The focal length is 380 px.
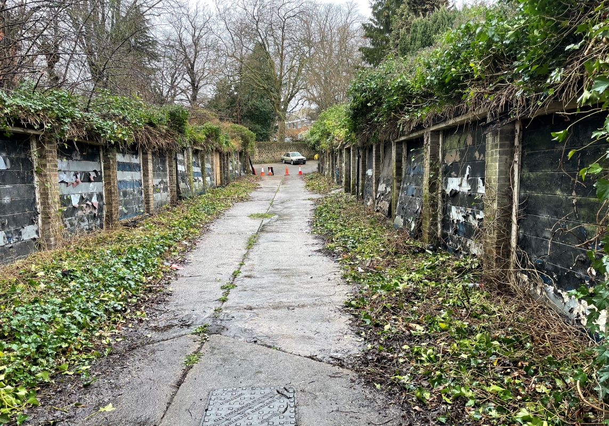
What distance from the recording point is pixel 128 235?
817 centimetres

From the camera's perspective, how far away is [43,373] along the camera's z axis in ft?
10.6

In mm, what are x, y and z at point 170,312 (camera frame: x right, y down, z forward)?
(-1705, 1274, 4855)

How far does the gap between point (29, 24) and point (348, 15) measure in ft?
101

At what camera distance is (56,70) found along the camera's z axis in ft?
25.2

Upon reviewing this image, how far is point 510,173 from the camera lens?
4.43 meters

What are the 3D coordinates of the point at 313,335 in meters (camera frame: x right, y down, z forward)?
(0.09, 1.33, 4.14)

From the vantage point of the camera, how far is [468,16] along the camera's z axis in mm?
6008

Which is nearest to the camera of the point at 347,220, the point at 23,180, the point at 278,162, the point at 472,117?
the point at 472,117

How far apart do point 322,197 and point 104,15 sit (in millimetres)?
9927

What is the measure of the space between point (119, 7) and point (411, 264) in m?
10.8

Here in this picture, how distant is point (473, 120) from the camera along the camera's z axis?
5.25m

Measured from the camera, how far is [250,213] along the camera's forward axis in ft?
43.5

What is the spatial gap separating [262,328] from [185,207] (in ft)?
31.4

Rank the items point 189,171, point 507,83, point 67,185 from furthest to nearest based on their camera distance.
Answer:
point 189,171 > point 67,185 > point 507,83

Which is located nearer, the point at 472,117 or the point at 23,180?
the point at 472,117

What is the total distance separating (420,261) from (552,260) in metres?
2.38

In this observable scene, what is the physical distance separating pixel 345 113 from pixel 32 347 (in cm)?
1009

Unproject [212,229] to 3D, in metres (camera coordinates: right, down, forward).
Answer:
(-2.49, 0.46, 10.35)

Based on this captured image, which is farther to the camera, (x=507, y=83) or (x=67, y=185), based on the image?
(x=67, y=185)

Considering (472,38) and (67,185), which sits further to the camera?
(67,185)

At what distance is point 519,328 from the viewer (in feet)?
11.5

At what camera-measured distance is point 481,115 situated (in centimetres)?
487
